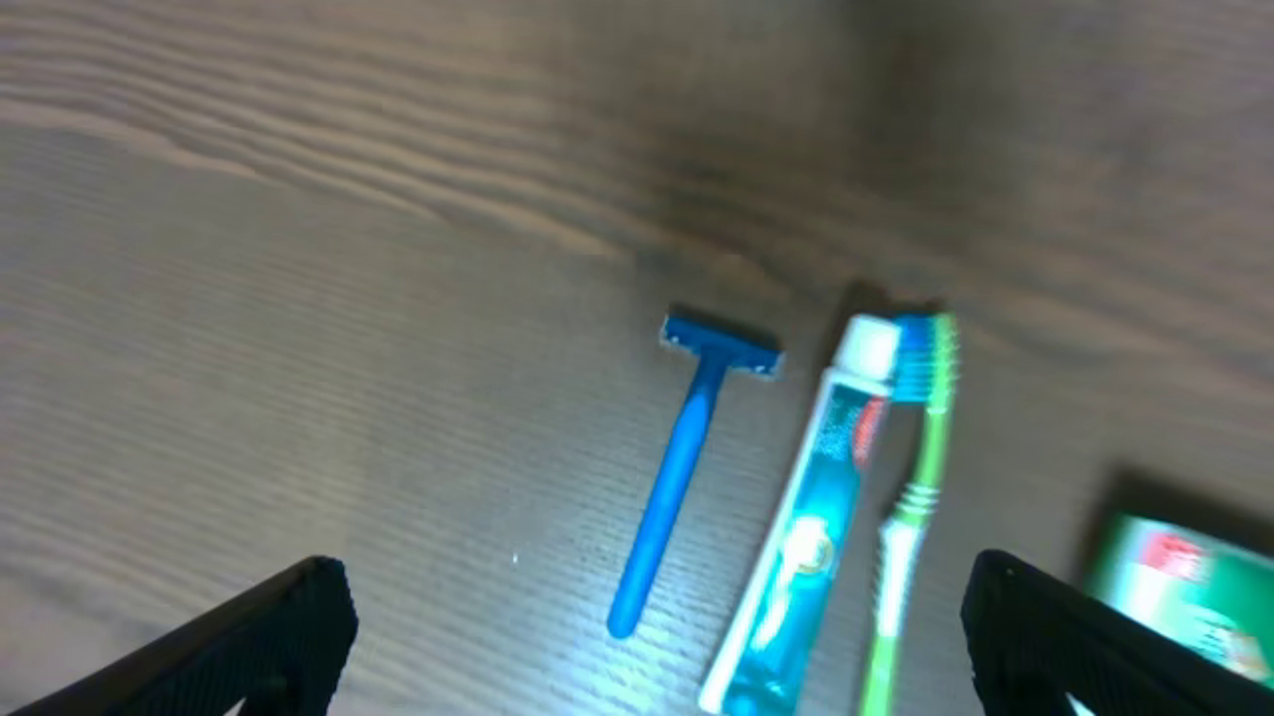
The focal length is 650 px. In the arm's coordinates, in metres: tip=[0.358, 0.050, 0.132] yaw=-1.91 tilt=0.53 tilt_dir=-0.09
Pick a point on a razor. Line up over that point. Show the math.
Razor: at (685, 478)
Where the gripper would land: (690, 476)
Offset right in the image ≈ -0.002 m
Offset up in the image ≈ -0.002 m
Image right, in the arm's axes = (cos(yaw), sin(yaw)) = (cos(-1.91), sin(-1.91)) = (-0.333, -0.943)
Image up, in the arm's axes = (-sin(yaw), cos(yaw)) = (0.943, -0.333)
Move = offset right × image right + offset up × image up = -0.002 × (-0.333, -0.943) + (-0.002) × (0.943, -0.333) = (-0.001, 0.003) m
Target = tip + move = (0.358, 0.050) + (-0.001, 0.003) = (0.357, 0.053) m
Length of the move = √((-0.001)² + 0.003²) = 0.003 m
Lined up before the move (within 0.02 m)? 0.003 < 0.02, so yes
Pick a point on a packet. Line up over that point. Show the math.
Packet: at (1189, 583)
Where the gripper would land: (690, 476)
Offset right in the image ≈ 0.144 m
Offset up in the image ≈ -0.024 m
Image right, in the arm's axes = (cos(yaw), sin(yaw)) = (cos(-1.91), sin(-1.91)) = (-0.333, -0.943)
Image up, in the arm's axes = (-sin(yaw), cos(yaw)) = (0.943, -0.333)
Move = offset right × image right + offset up × image up = 0.144 × (-0.333, -0.943) + (-0.024) × (0.943, -0.333) = (-0.071, -0.128) m
Target = tip + move = (0.358, 0.050) + (-0.071, -0.128) = (0.287, -0.078) m
Length of the move = √((-0.071)² + (-0.128)²) = 0.146 m
Lined up before the move (within 0.02 m)? 0.146 ≥ 0.02, so no
